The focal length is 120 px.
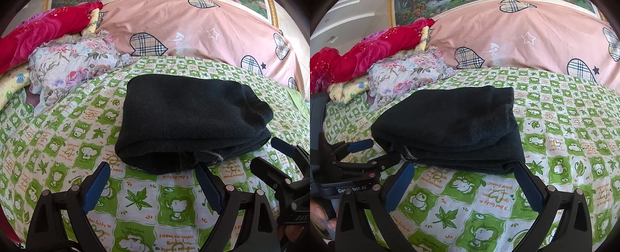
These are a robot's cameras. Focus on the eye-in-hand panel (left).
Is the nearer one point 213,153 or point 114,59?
point 213,153

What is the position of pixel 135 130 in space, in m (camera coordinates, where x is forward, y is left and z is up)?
(0.095, 0.013, -0.001)

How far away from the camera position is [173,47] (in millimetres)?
429

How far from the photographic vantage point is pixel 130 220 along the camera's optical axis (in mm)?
88

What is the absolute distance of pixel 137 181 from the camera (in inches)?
4.83

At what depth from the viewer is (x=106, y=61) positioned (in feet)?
1.247

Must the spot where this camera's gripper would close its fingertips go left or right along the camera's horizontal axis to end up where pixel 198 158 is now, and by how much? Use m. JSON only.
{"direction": "right", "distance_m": 0.045}

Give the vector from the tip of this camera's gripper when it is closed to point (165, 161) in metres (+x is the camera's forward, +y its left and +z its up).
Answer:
(-0.014, -0.013, 0.004)

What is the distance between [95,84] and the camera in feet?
1.025

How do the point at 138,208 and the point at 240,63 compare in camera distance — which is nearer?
the point at 138,208

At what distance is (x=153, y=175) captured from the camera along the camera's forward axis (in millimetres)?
130

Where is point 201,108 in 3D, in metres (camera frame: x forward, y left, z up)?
(0.124, -0.055, 0.024)

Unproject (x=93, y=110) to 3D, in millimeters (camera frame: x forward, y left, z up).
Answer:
(232, 126, 43)

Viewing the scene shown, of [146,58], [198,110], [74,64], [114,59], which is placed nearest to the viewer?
[198,110]

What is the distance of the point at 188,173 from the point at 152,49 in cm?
53.0

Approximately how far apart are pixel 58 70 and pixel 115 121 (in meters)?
0.279

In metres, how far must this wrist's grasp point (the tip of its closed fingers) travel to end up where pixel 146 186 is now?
0.029

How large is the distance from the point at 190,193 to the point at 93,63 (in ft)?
1.529

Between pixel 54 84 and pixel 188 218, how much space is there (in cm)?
41.7

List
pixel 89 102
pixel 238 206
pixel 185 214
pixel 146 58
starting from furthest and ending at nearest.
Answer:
pixel 146 58
pixel 89 102
pixel 185 214
pixel 238 206

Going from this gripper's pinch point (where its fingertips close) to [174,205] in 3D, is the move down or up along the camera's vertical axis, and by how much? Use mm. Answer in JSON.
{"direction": "down", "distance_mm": 41}

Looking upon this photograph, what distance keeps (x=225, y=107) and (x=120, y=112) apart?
18.8cm

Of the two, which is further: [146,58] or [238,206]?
[146,58]

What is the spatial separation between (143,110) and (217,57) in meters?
0.539

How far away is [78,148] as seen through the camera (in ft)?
0.517

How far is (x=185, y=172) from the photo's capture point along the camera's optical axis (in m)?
0.131

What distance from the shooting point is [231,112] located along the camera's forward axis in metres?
0.128
